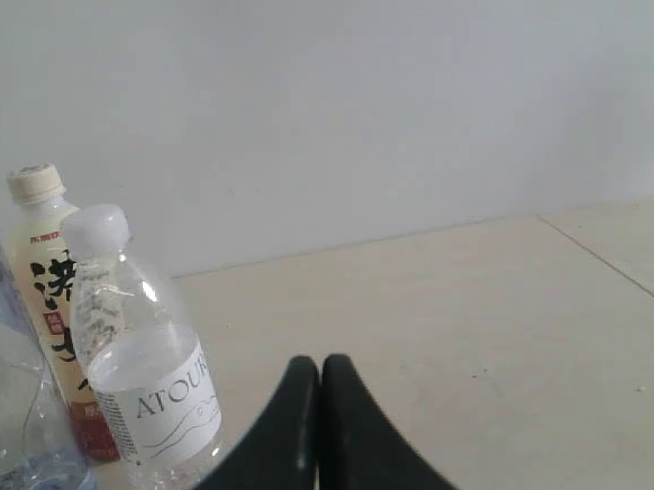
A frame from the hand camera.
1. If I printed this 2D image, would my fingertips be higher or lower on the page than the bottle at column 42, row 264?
Lower.
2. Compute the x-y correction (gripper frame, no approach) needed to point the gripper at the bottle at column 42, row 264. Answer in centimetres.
Left by 17.0 centimetres, down by 5.8 centimetres.
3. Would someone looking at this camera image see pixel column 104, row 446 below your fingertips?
Yes.
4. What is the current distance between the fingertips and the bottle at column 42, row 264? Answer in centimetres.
28.3 centimetres.
